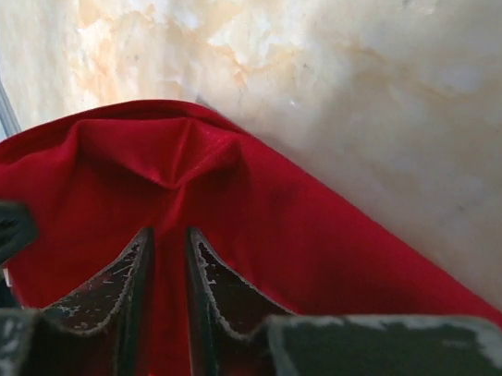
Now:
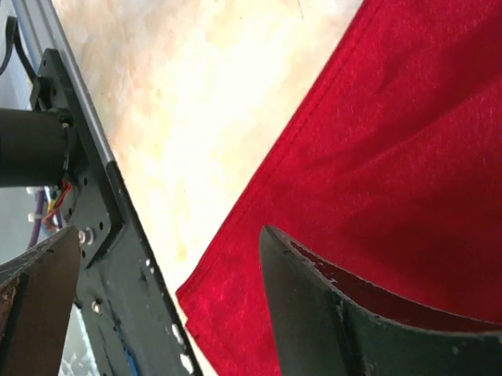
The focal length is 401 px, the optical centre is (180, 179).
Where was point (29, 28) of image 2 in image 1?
hidden
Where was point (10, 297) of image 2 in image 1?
on the gripper
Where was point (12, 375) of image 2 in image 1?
on the gripper
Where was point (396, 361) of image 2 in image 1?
on the gripper
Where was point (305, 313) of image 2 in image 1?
on the gripper
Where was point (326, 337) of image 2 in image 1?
on the gripper
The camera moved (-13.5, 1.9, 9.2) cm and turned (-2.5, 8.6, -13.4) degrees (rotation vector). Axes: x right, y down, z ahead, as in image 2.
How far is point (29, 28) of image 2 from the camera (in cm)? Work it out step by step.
In image 1: hidden, so can't triangulate
Estimated depth ~ 43.6 cm
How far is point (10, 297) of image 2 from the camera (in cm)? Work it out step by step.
In image 1: it moves with the camera, so can't triangulate
Estimated depth ~ 8.5 cm
